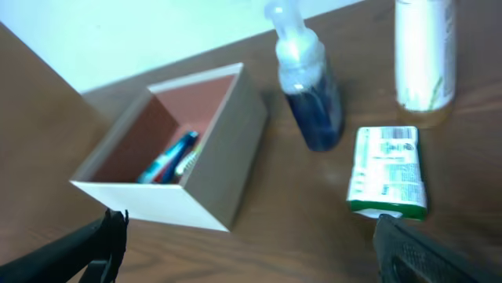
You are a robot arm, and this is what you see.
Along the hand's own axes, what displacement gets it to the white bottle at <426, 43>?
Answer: right by 0.142 m, up by 0.058 m, forward by 0.146 m
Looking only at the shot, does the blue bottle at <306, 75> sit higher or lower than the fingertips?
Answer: higher
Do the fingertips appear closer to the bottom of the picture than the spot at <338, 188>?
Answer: yes
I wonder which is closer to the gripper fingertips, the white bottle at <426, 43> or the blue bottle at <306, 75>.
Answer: blue bottle
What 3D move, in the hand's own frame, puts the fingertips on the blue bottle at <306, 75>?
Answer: right by 0.052 m, up by 0.027 m, forward by 0.169 m
